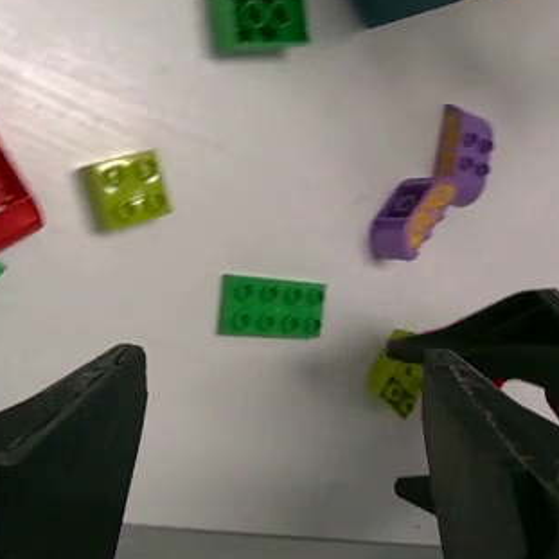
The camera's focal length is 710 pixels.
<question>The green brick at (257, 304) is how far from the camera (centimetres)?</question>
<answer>38.8 centimetres.</answer>
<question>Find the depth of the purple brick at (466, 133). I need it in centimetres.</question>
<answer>45.5 centimetres.</answer>
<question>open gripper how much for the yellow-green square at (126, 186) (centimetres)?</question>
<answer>3.3 centimetres.</answer>
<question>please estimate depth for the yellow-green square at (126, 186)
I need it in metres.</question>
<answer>0.328 metres.</answer>
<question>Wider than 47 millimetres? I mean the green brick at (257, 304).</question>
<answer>No.</answer>
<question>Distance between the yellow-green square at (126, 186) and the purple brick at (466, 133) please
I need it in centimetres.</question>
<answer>23.2 centimetres.</answer>
